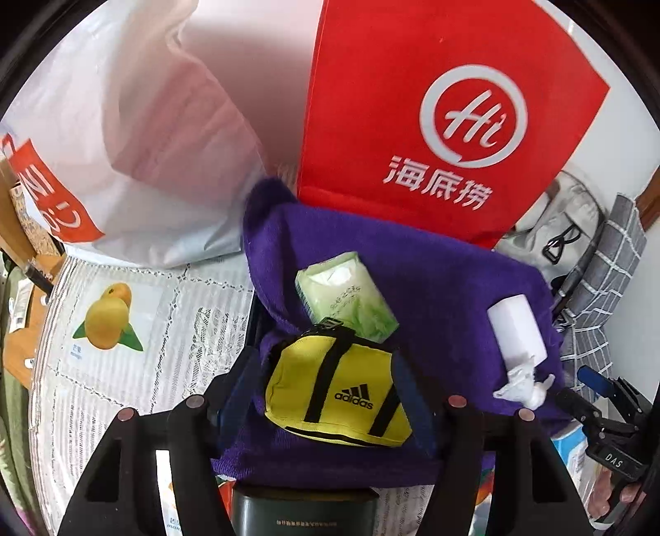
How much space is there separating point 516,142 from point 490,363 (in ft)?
0.670

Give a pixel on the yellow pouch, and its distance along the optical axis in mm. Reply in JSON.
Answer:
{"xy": [335, 391], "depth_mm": 151}

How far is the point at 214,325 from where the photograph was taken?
0.611 feet

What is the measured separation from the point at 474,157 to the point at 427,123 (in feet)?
0.159

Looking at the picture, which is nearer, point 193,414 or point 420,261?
point 193,414

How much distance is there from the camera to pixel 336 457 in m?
0.144

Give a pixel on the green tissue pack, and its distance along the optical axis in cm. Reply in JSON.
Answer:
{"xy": [347, 301], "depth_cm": 18.6}

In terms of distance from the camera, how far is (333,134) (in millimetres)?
155

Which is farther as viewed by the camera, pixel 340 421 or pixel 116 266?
pixel 116 266

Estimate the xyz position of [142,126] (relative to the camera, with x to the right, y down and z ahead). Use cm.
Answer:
(-8.4, -7.3, 7.5)

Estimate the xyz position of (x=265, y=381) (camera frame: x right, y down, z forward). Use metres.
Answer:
(-0.034, 0.054, 0.134)

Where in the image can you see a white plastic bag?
(123,144)

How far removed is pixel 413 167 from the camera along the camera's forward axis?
0.169m

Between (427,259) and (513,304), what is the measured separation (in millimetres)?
110

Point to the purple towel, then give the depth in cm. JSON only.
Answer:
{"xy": [445, 288], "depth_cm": 23.5}

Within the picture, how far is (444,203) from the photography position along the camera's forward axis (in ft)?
0.643

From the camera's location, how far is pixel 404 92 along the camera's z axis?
11.8 cm

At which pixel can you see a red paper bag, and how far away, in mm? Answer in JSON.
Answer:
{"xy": [433, 104], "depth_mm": 120}

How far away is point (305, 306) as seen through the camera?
0.622 ft

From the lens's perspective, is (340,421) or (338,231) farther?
(338,231)

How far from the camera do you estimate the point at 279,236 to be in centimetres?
19.5

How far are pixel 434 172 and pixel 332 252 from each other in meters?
0.109
